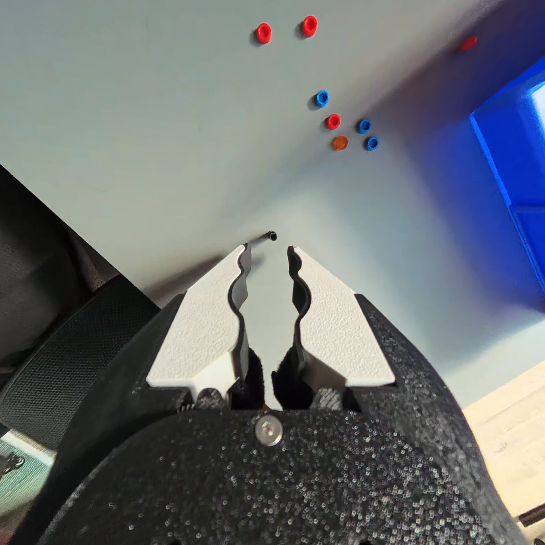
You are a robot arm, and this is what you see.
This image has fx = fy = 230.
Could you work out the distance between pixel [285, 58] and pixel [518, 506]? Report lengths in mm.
2638 millimeters
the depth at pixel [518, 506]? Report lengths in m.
1.47 meters
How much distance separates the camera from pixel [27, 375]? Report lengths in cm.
23 centimeters
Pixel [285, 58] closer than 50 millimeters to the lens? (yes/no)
no
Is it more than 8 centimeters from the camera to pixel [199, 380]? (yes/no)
no
